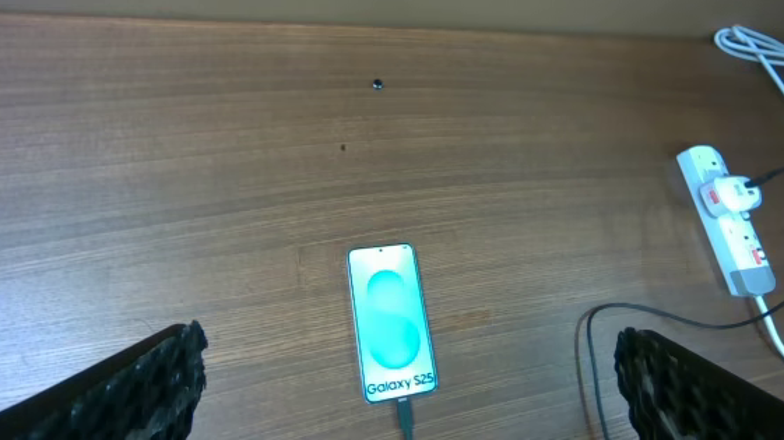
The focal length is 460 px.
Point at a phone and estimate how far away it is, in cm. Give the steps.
Location: (394, 347)
Opposite edges: (381, 247), (401, 396)
Apparent span = √((401 - 381)² + (396 - 247)²) = 150 px
Physical span ≈ 14.2 cm
Distance from the camera = focal length × physical span / apparent span = 460 × 14.2 / 150 = 43.5 cm
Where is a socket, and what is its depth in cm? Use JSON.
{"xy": [732, 236], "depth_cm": 57.9}
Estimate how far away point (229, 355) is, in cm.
39.7
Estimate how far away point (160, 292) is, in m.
0.40
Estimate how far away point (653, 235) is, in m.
0.57
